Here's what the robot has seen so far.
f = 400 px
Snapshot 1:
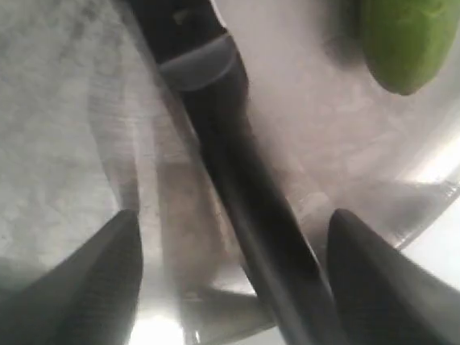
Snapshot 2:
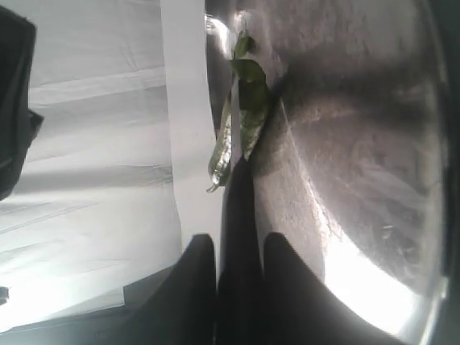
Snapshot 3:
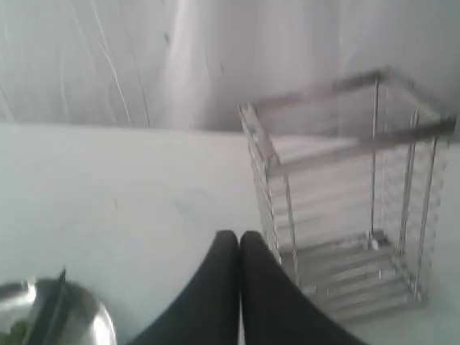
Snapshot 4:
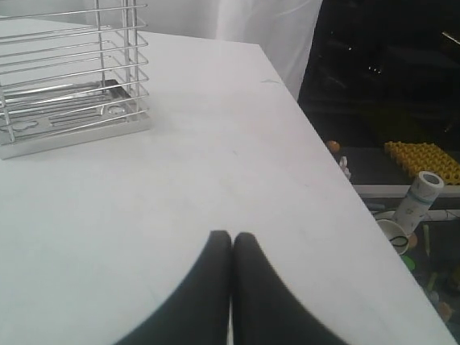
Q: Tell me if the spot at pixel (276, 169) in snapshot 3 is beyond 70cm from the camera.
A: No
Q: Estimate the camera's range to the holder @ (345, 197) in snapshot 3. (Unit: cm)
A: 57.0cm
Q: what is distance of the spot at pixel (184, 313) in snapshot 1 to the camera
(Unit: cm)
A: 15.9cm
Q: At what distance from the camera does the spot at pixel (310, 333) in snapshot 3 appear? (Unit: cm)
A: 6.9cm
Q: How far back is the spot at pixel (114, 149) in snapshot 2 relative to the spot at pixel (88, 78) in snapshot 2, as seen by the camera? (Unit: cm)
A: 16.8cm
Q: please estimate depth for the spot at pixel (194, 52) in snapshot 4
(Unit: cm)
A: 64.3cm
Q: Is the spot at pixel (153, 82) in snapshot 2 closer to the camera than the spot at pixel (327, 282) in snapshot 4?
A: No
